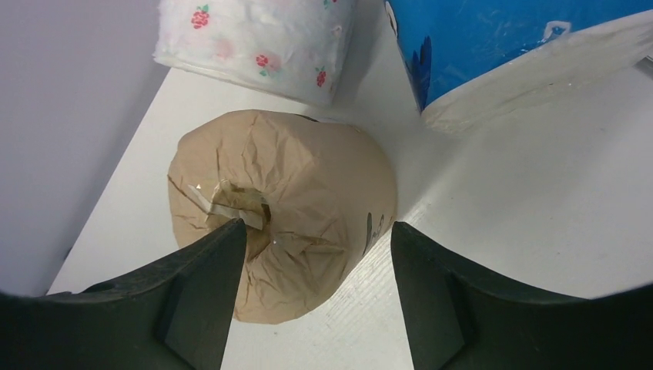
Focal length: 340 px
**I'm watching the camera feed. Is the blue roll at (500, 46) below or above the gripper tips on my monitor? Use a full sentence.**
The blue roll at (500, 46) appears above the gripper tips in the image.

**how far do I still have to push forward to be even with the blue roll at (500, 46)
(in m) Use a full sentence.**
The axial distance from the jaws to the blue roll at (500, 46) is 0.029 m.

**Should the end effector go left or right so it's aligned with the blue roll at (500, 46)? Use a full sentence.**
In this image, the blue roll at (500, 46) sits on the gripper's right.

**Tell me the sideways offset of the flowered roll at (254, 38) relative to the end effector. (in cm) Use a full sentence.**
The lateral offset of the flowered roll at (254, 38) from the gripper fingertips is 3.1 cm to the left.

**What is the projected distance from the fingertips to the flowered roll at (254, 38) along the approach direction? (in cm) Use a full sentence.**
Depth-wise, along the approach, the flowered roll at (254, 38) lies in front of the fingers by 7.8 cm.

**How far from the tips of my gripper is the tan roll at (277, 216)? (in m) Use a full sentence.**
The gap between the jaw tips and the tan roll at (277, 216) is about 0.018 m.

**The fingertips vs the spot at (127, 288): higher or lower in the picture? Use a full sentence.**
The fingertips are higher in the picture.

